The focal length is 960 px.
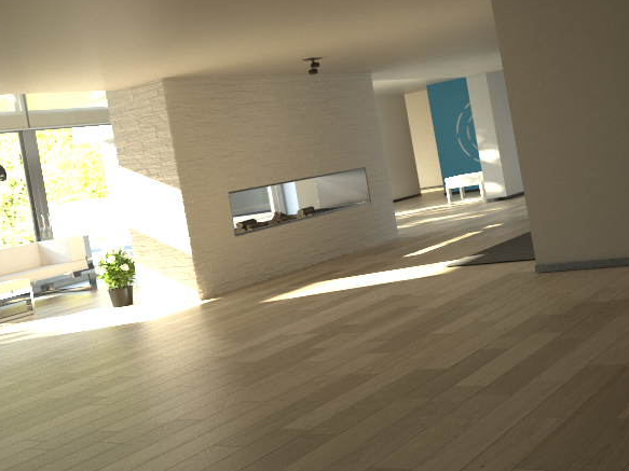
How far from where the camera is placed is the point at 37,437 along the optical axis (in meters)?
4.18

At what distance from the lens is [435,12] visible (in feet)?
23.4

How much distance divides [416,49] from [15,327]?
15.3 ft

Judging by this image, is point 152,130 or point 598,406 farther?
point 152,130

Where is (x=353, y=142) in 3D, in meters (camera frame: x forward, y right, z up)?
(10.72, 0.43, 1.04)

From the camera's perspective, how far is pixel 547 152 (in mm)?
6588

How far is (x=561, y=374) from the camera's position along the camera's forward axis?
12.8 feet

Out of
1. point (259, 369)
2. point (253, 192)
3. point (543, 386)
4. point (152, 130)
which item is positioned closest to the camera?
point (543, 386)

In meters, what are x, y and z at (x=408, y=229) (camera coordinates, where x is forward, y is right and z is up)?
(12.37, 1.18, 0.09)

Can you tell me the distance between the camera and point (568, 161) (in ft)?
21.4

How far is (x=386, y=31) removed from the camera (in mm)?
7735

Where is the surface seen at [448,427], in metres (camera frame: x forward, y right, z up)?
(3.42, 0.46, -0.66)

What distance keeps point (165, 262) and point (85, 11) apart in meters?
3.91

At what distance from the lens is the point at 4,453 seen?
3.98 meters

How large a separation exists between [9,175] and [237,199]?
16.1 ft

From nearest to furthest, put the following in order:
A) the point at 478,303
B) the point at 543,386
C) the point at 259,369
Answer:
the point at 543,386, the point at 259,369, the point at 478,303

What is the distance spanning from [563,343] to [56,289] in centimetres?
818

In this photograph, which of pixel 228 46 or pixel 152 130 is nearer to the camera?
pixel 228 46

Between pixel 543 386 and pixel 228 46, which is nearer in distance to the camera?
pixel 543 386

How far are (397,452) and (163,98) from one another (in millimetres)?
5488

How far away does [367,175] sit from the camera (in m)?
10.9

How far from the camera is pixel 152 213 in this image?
8385 millimetres

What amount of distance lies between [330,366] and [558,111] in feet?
9.11
